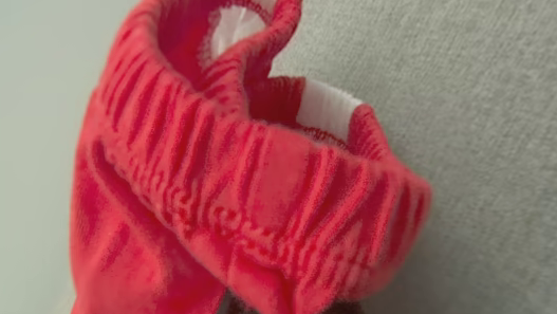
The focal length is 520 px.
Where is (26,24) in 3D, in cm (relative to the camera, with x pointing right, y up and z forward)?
(-29.0, 15.2, 61.0)

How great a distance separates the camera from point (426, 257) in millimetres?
111

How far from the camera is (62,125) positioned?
0.666 m

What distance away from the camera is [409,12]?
0.137 meters

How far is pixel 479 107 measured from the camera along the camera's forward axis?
0.365 feet

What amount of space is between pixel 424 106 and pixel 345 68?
0.037 metres

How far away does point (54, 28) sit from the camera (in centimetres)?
62.4

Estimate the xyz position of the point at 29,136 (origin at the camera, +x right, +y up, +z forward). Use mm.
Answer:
(-313, 25, 654)

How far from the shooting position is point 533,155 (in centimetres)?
9.9

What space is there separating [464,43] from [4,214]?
692mm

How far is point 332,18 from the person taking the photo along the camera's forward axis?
16.8 cm

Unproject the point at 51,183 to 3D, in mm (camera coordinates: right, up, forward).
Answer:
(-300, -36, 685)

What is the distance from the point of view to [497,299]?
0.319ft

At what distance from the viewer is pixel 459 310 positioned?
0.102 metres
